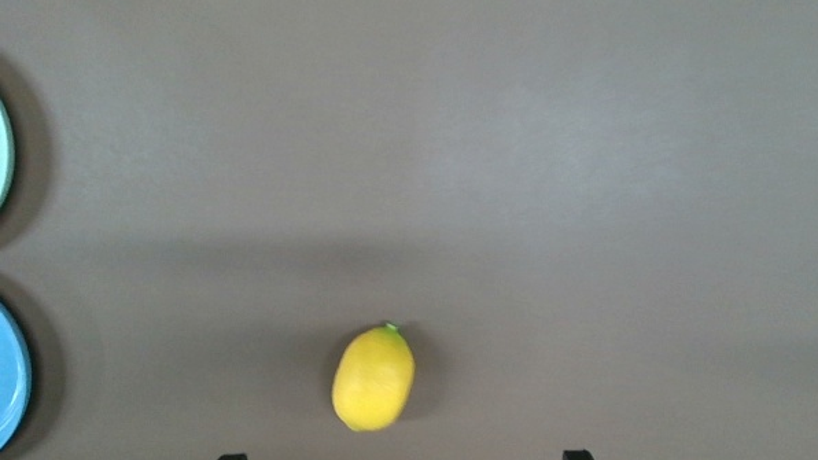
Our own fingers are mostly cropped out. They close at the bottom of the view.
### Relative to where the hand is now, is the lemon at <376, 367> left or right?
left

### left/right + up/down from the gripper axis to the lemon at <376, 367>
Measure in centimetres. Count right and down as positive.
-3.9, 5.0

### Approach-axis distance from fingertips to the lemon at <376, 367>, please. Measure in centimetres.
25.2

